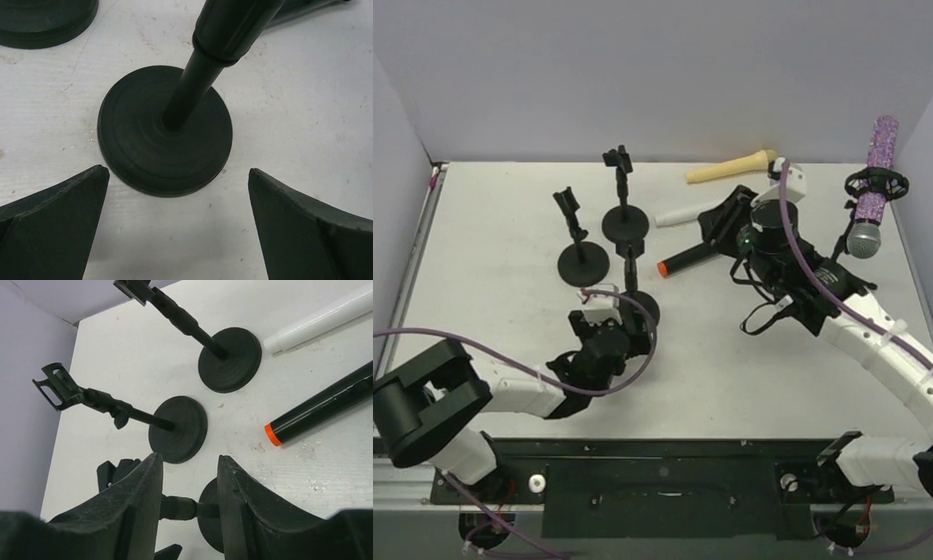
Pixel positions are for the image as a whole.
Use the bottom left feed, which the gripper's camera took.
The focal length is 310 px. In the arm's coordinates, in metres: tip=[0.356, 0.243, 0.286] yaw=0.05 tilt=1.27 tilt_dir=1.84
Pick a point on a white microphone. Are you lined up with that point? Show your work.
White microphone: pixel (359, 297)
Where the gripper would land if lowered straight down: (326, 500)
Error right in the image ≈ 0.079 m
Error up in the image ≈ 0.238 m
Image right, in the arm's axes = (cos(yaw), sin(yaw)) = (cos(0.05), sin(0.05)) = (0.999, 0.050)
Image up, in the arm's axes = (-sin(yaw), cos(yaw)) = (-0.050, 0.999)
Move = error right * image right + error up * image up = 0.079 * (0.999, 0.050) + 0.238 * (-0.050, 0.999) = (0.067, 0.242) m
Goal = tip + move = (0.356, 0.243) + (0.067, 0.242) = (0.423, 0.485) m
Distance to move = sqrt(0.067^2 + 0.242^2) = 0.251 m
Lined up (within 0.02 m)? 0.251 >= 0.02, so no
